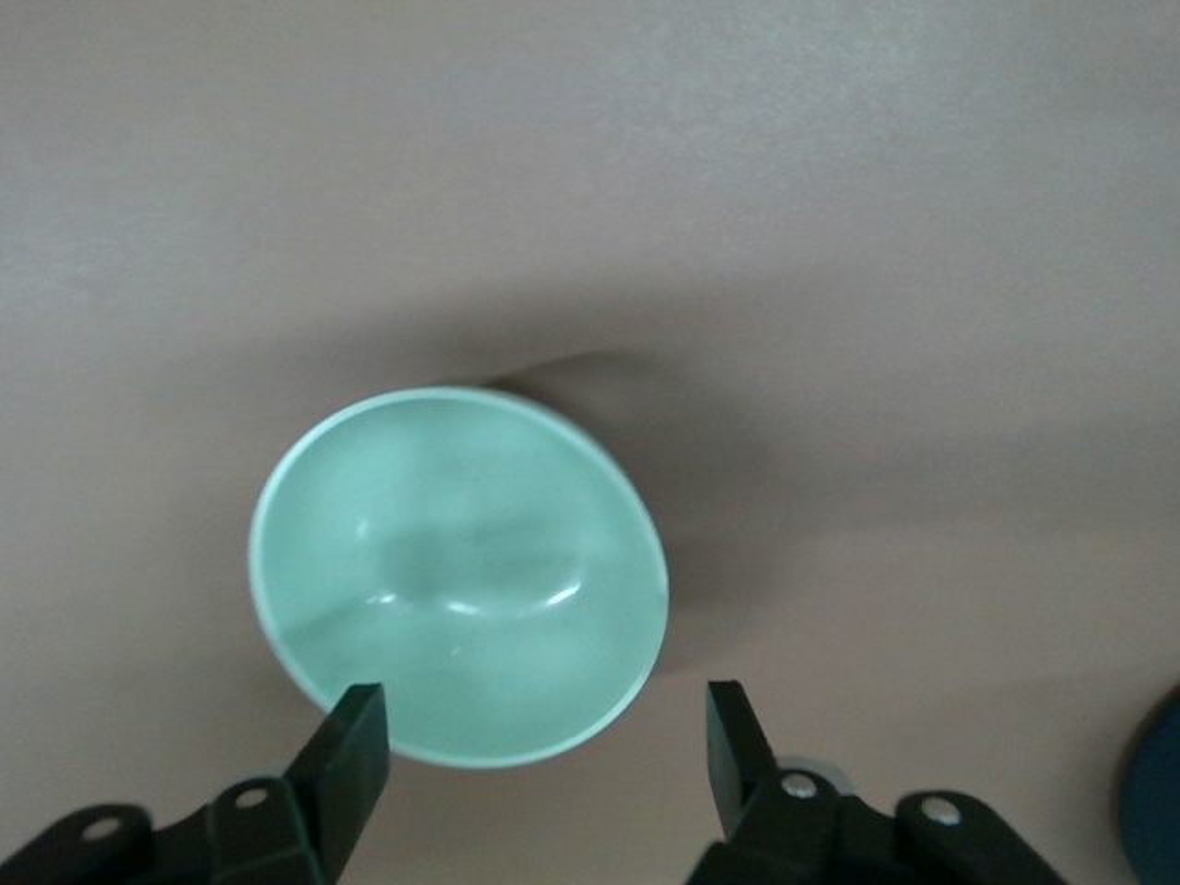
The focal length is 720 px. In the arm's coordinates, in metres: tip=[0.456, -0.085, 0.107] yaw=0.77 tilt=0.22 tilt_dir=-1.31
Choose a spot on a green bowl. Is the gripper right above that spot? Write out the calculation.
Green bowl: at (456, 554)
Spot straight below the gripper: (593, 522)
Gap right in the picture ≈ -0.053 m
Gap up in the picture ≈ -0.018 m
Picture right, in the arm's axes = (cos(yaw), sin(yaw)) = (cos(0.77), sin(0.77)) = (0.718, 0.696)
Picture up, in the arm's axes = (-sin(yaw), cos(yaw)) = (-0.696, 0.718)
Move = gap right × picture right + gap up × picture up = -0.053 × (0.718, 0.696) + (-0.018) × (-0.696, 0.718) = (-0.026, -0.050) m
Goal = tip + move = (0.456, -0.085) + (-0.026, -0.050) = (0.430, -0.135) m
Distance to move = √((-0.026)² + (-0.050)²) = 0.056 m
Lined up (within 0.02 m)? 0.056 ≥ 0.02, so no
